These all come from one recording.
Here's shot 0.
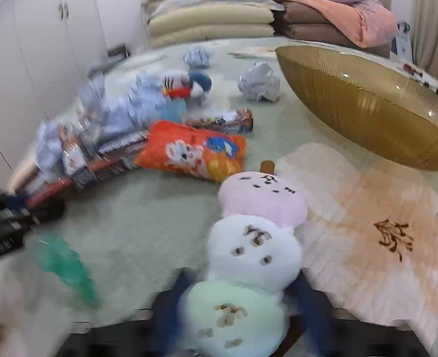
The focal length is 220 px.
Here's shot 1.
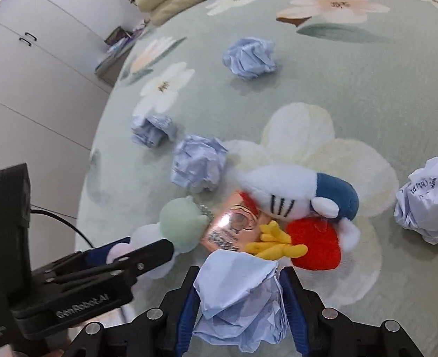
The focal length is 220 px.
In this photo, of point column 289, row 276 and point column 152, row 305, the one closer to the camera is point column 289, row 276.
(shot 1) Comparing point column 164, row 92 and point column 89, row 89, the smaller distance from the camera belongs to point column 164, row 92.
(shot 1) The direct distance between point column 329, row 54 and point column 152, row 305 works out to 0.37 m.
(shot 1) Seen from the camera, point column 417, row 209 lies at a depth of 0.09 m.
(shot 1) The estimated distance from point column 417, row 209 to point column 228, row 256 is 0.12 m.
